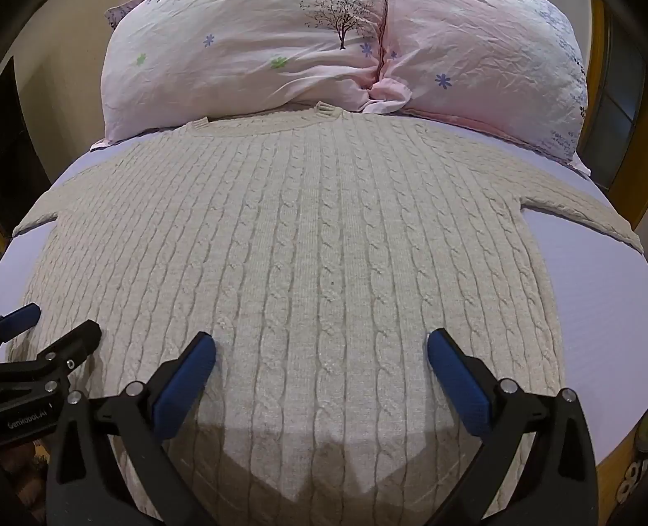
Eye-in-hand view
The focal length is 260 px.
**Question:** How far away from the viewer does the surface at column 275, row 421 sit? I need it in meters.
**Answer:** Roughly 0.090 meters

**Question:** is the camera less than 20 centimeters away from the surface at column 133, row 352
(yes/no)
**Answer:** Yes

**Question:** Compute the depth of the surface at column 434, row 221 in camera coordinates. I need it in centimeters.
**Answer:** Roughly 15.7 centimeters

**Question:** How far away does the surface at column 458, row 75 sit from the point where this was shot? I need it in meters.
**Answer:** Roughly 0.244 meters

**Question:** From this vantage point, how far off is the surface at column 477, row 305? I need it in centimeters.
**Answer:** Roughly 11.9 centimeters

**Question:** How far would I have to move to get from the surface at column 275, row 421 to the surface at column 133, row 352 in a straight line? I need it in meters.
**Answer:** Roughly 0.085 meters

